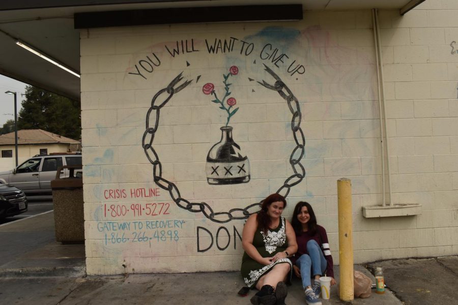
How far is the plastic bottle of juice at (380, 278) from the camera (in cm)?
389.6
